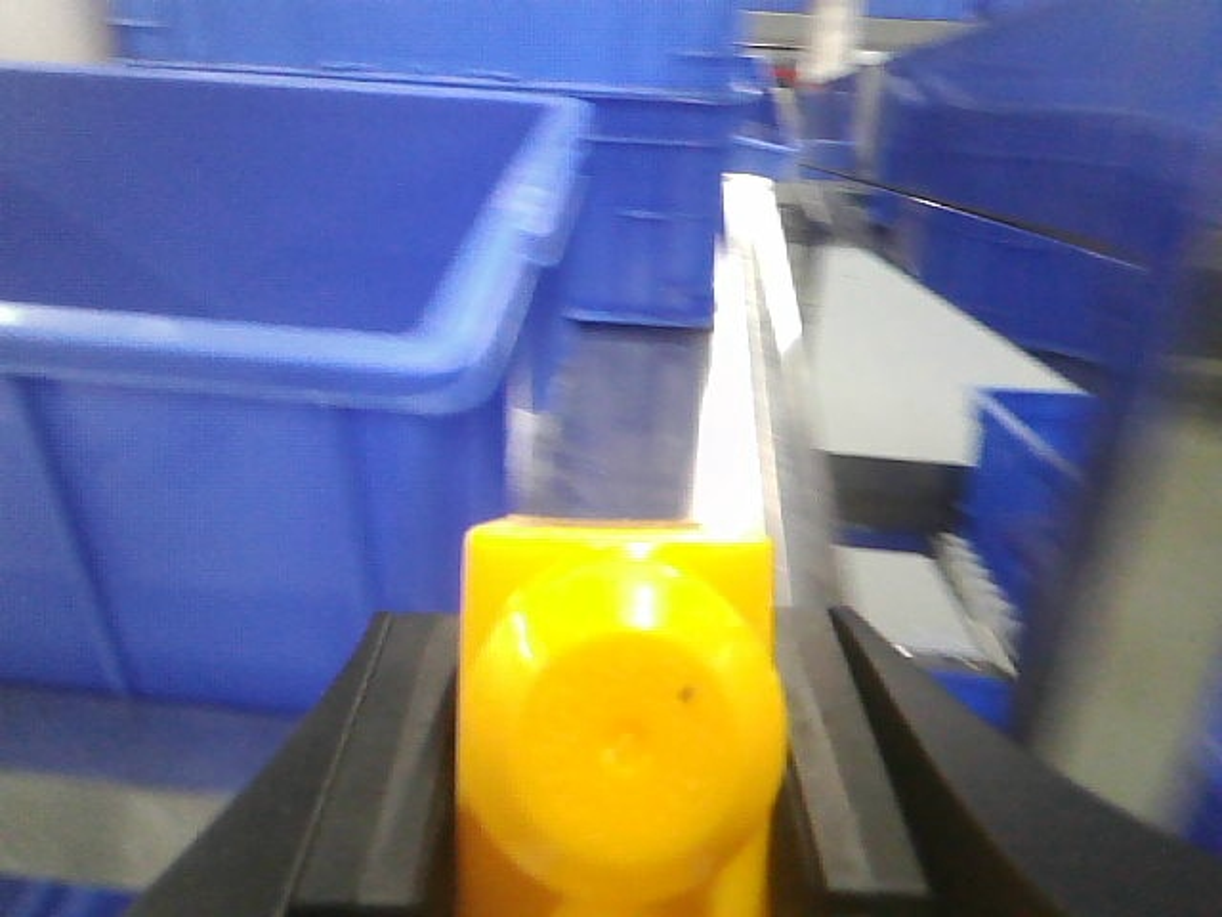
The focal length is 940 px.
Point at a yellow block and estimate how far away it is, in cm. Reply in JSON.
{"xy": [621, 707], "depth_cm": 7.8}
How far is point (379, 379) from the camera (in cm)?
26.8
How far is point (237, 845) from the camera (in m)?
0.07
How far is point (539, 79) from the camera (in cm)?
60.8
